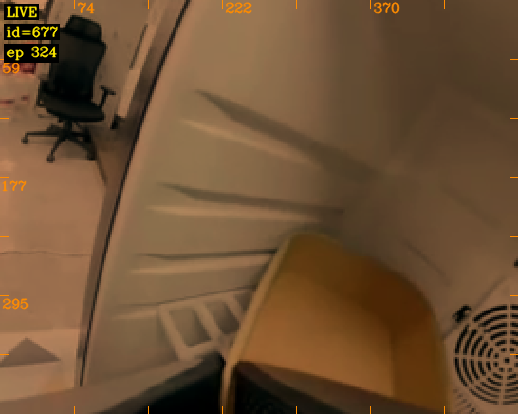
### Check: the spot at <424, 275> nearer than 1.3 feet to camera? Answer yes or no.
Yes.

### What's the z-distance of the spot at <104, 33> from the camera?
That's 7 feet.

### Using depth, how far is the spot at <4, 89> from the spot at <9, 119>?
I'd say 1 foot.

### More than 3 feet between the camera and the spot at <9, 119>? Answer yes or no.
Yes.

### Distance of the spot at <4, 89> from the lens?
Somewhere near 6 feet.

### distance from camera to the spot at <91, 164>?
Roughly 7 feet.

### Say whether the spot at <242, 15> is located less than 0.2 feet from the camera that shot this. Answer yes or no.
No.

